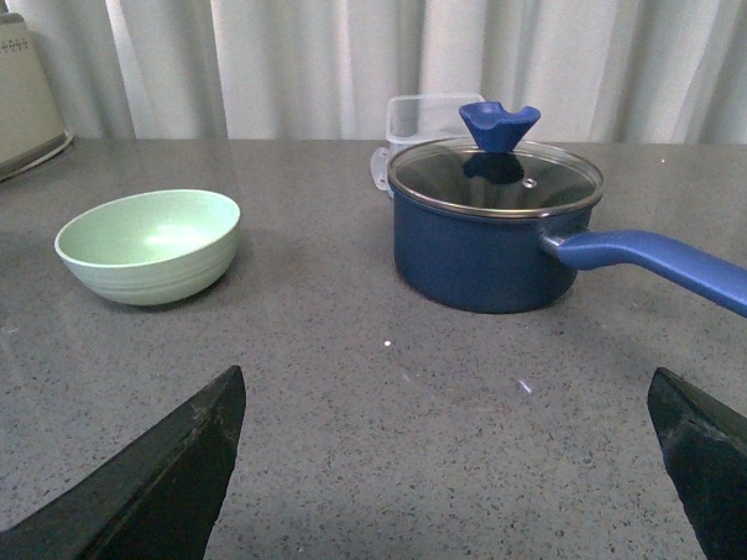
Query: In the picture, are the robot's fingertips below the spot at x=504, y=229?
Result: Yes.
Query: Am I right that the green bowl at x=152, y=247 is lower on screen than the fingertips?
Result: No.
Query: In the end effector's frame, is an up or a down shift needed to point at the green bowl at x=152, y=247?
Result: down
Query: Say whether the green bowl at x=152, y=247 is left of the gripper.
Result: Yes.
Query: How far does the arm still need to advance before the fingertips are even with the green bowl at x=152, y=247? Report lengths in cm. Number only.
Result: 31.5
